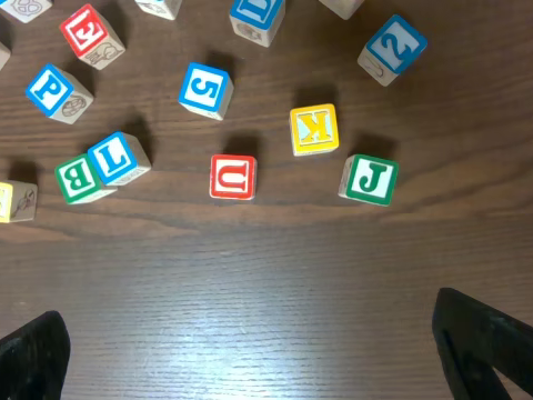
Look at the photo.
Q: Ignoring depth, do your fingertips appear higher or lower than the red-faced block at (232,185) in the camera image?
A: lower
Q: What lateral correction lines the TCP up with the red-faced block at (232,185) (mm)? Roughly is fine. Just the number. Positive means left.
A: 4
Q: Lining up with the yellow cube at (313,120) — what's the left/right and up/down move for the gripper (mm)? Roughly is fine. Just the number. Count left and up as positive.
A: -50, 18
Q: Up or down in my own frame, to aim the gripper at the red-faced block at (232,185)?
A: down
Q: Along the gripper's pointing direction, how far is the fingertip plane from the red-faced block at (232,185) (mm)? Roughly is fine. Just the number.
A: 162
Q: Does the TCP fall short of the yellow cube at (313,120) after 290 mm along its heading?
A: nope
